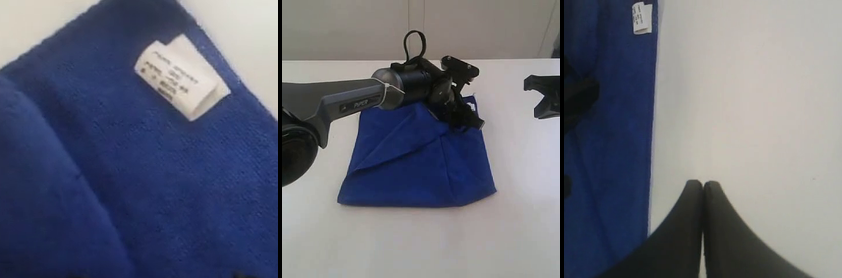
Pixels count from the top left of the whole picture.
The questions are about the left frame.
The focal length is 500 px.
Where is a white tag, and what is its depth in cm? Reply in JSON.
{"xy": [181, 76], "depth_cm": 15.0}
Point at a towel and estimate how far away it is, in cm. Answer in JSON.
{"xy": [238, 192], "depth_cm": 14.3}
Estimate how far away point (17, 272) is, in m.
0.14
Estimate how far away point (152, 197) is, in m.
0.15
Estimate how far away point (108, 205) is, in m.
0.15
